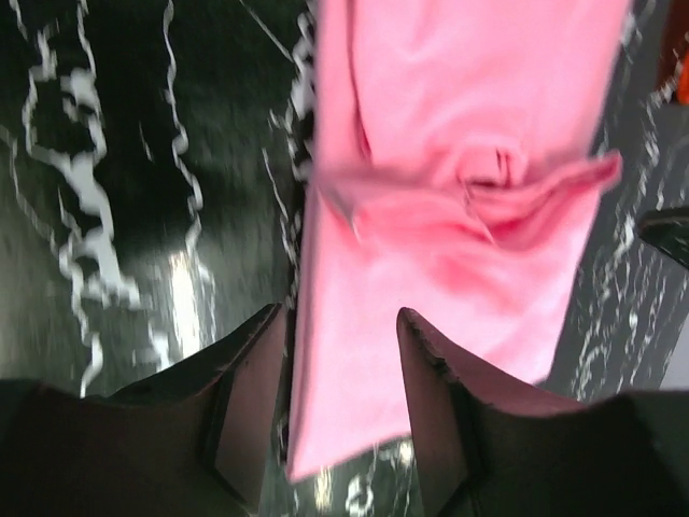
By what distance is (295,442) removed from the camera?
240 millimetres

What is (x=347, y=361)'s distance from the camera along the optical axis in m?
0.238

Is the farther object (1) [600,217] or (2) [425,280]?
(1) [600,217]

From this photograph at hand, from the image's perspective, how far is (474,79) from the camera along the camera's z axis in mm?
217

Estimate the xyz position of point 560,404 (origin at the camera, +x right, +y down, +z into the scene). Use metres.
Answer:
(0.036, 0.024, 0.069)

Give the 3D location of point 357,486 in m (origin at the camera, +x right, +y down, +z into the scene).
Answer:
(0.009, 0.165, 0.307)

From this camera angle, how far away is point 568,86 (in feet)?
0.884

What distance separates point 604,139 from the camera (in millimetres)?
329

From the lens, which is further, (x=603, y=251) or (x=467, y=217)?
(x=603, y=251)

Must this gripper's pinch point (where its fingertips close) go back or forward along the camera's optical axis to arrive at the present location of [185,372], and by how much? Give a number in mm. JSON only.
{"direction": "back", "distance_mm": 64}

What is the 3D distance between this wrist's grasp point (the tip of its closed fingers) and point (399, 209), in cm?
7.3

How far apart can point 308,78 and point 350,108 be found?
0.074 feet

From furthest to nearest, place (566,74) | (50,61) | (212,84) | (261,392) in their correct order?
(566,74), (212,84), (50,61), (261,392)

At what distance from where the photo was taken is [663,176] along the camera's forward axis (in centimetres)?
40.6

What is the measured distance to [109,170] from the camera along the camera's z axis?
0.513 ft

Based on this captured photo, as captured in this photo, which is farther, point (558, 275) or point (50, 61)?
point (558, 275)

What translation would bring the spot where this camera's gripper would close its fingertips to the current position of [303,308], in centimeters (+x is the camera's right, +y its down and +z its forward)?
(-2.0, 0.4, 6.5)

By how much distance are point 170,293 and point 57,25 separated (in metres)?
0.105

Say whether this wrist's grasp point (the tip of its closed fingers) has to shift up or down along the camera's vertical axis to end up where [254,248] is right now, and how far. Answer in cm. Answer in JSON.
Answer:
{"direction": "up", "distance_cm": 2.6}

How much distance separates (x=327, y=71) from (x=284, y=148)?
0.038 m

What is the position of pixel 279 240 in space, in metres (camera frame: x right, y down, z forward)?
(-0.033, -0.011, 0.205)

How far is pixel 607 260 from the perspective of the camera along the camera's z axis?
0.402 metres

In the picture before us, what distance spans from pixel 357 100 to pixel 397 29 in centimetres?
3.5

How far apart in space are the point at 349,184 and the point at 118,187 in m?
0.094

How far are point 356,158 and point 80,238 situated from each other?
0.121 m

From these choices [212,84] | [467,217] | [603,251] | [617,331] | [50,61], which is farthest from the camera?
[617,331]

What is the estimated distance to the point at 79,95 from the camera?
0.473ft
